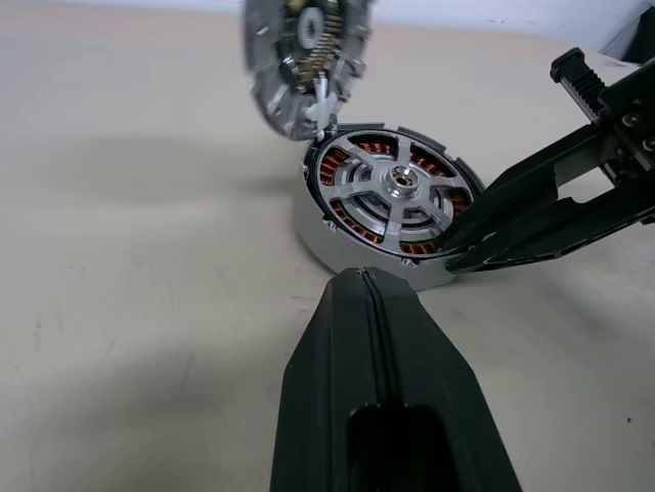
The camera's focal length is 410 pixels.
- Say which is nearer to the lens: the surface at (407, 198) or the surface at (66, 368).
- The surface at (66, 368)
- How far is the surface at (554, 166) to the surface at (392, 245)?
- About 2.8 inches
- Estimate the camera's range to the surface at (241, 438).
- About 4.8 inches
